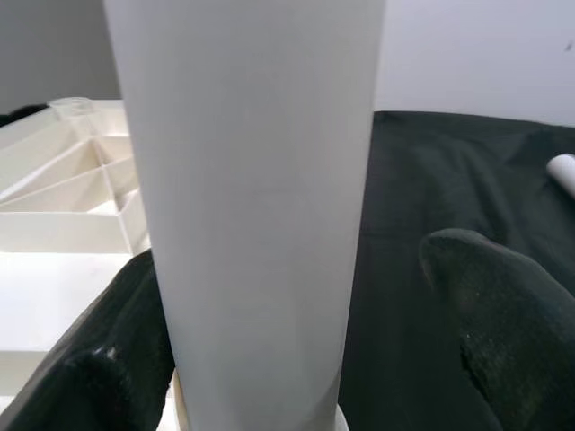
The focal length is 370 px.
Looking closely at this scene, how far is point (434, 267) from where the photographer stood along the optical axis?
9.2 cm

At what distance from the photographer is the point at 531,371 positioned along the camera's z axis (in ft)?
0.200

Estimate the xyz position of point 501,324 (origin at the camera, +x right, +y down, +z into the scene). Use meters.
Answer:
(0.041, 0.021, 0.068)

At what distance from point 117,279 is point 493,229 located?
11.56 inches

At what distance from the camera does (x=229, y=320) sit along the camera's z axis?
62 mm

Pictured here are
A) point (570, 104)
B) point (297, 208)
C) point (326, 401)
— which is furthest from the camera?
point (570, 104)

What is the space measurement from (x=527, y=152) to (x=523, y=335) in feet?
1.515

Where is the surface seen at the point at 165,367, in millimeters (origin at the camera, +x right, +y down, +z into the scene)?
(-22, 29, 66)

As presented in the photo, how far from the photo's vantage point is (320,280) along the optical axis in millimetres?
62

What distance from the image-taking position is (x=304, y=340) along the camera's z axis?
0.066 metres

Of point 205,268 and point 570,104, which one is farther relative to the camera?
point 570,104

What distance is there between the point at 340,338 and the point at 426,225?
23.5 cm

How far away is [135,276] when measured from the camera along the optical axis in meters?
0.066

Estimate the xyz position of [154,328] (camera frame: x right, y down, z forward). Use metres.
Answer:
(-0.023, 0.021, 0.063)

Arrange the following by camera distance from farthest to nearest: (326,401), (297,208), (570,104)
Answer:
(570,104)
(326,401)
(297,208)

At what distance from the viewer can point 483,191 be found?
1.117ft

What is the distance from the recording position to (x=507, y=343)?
6.6 cm

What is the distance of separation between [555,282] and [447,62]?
0.462 meters

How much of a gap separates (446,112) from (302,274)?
19.30 inches

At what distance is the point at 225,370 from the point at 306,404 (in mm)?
21

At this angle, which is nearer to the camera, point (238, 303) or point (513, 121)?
point (238, 303)

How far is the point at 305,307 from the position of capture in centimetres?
6.3

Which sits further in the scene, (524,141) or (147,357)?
(524,141)
